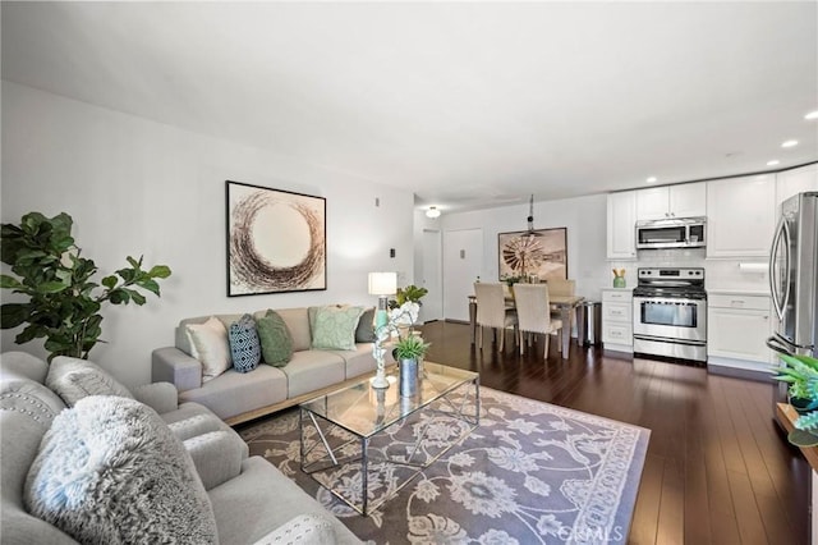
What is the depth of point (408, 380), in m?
2.31
